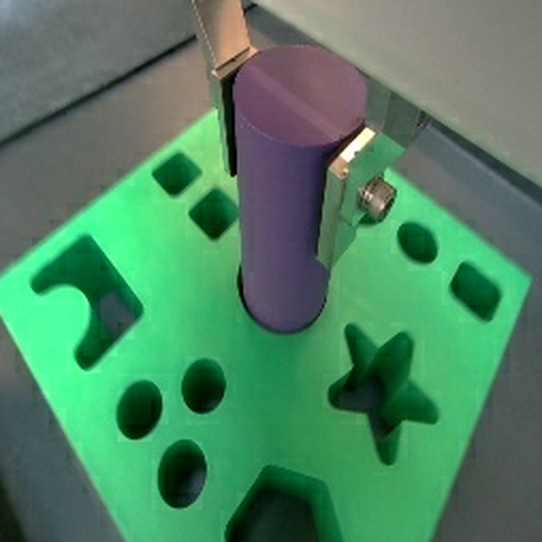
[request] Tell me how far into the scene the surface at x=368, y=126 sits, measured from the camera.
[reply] 4.2 inches.
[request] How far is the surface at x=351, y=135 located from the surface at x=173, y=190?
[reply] 6.8 inches.
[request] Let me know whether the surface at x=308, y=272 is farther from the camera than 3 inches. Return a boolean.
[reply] True
